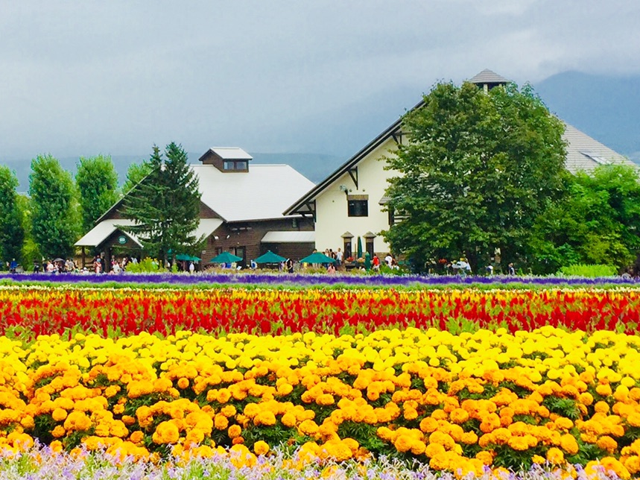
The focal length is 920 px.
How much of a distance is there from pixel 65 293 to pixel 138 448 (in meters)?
16.9

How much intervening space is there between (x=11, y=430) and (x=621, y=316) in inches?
462

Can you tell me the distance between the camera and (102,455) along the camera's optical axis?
7704 mm

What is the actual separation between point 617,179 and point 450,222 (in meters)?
12.2

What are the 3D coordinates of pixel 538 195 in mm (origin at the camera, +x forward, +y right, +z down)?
(46453, 10443, -2147)

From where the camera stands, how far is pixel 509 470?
8.35 meters

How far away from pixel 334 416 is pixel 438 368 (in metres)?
1.50

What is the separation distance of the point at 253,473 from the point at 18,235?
7027 centimetres

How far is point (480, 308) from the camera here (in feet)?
60.2

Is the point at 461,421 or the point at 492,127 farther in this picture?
the point at 492,127

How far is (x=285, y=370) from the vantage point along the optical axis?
963 cm

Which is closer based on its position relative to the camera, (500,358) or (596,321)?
(500,358)

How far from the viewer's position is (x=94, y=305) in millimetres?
18802

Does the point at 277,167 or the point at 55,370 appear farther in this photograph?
the point at 277,167

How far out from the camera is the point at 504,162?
43188mm

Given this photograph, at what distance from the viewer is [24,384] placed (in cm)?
993

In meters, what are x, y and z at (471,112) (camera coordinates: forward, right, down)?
(43.21, 6.77, -5.83)

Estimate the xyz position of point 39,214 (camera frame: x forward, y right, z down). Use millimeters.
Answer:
(72223, -22690, -2071)

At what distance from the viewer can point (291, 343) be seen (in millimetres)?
11314

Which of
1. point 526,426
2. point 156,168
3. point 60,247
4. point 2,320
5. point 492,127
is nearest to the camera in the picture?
point 526,426

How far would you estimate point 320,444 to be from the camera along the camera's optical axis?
28.4ft

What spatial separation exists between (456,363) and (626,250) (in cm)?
4004

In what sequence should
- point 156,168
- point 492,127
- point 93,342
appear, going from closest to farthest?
point 93,342
point 492,127
point 156,168
